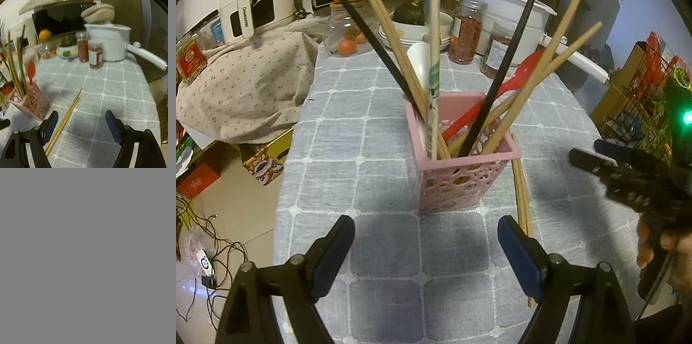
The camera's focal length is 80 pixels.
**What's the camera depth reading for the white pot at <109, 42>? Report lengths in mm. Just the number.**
286

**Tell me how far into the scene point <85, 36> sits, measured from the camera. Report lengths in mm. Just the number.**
292

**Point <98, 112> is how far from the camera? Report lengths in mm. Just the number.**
202

